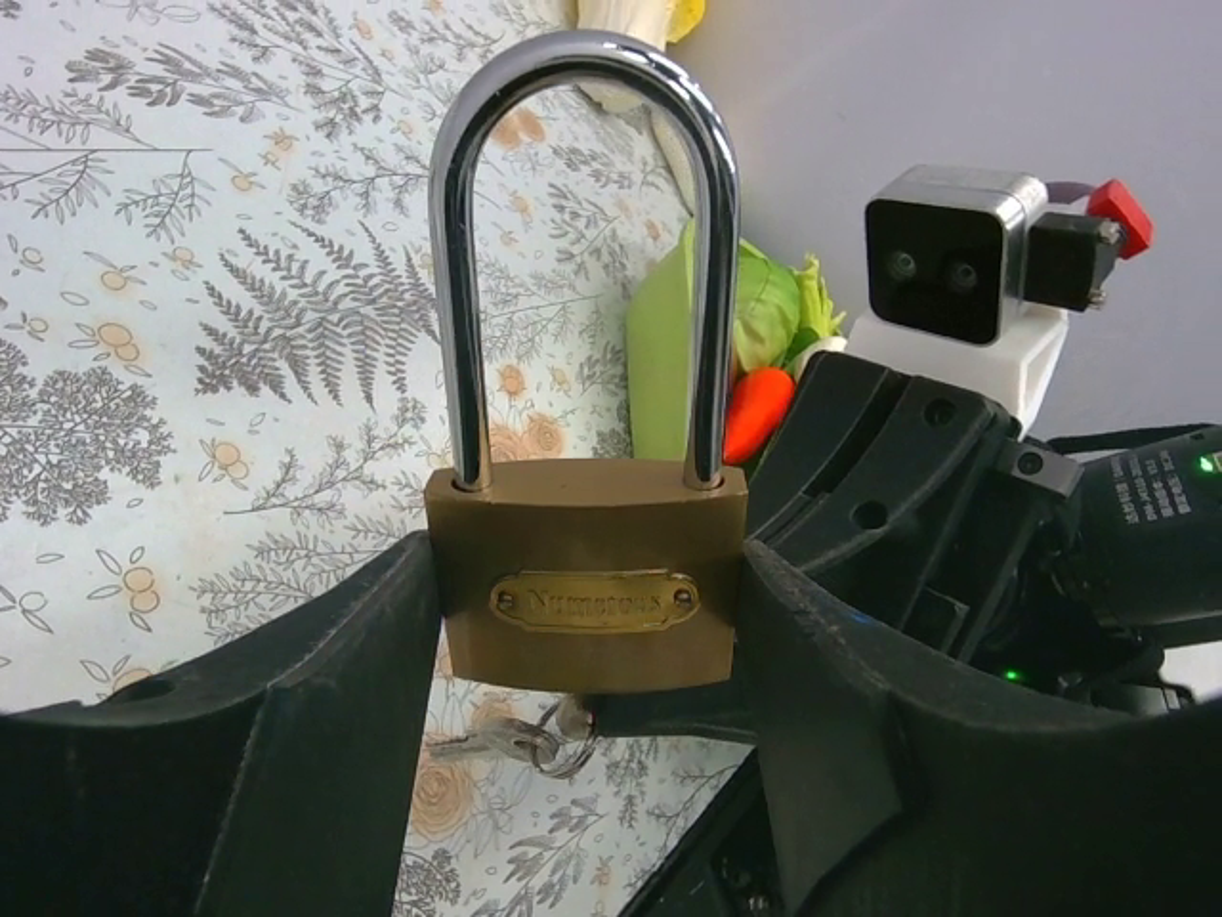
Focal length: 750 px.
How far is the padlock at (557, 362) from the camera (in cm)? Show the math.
Actual size ≈ 4.6 cm
Edge pixels: (443, 362), (728, 362)
Size in pixels = 728 - 443 = 285 px
Distance from the camera = focal length × actual size / size in pixels = 750 × 4.6 / 285 = 12.1 cm
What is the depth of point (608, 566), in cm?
13.4
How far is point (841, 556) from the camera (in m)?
0.177
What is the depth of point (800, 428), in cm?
20.7
